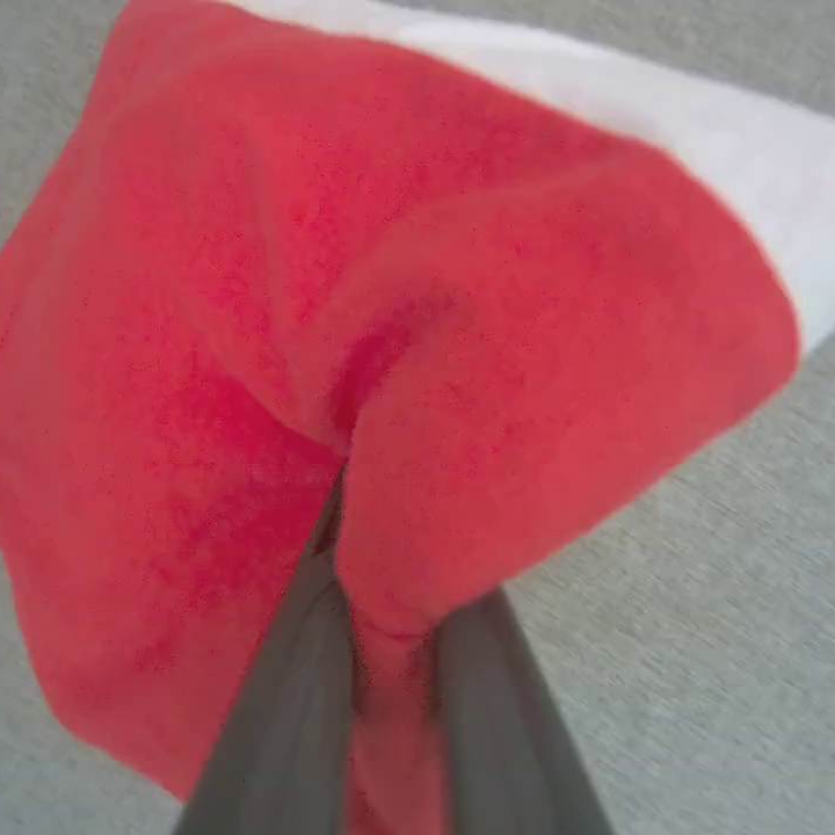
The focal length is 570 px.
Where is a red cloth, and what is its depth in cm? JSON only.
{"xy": [207, 268], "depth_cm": 12.8}
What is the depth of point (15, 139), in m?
0.154
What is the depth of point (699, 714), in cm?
15.7
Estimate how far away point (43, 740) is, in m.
0.163
